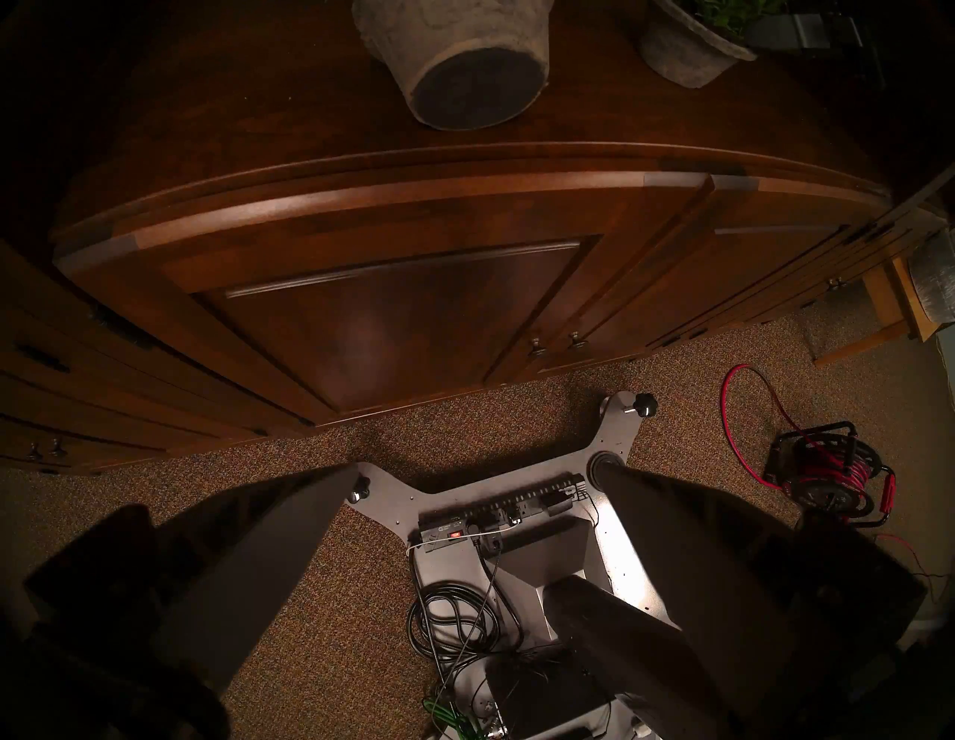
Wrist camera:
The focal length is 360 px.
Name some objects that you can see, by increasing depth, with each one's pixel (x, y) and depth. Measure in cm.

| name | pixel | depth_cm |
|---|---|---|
| gray stone pot | [456, 65] | 12.8 |
| brown wooden cabinet | [267, 236] | 17.9 |
| gray stone pot | [678, 47] | 21.0 |
| black power strip | [555, 497] | 77.5 |

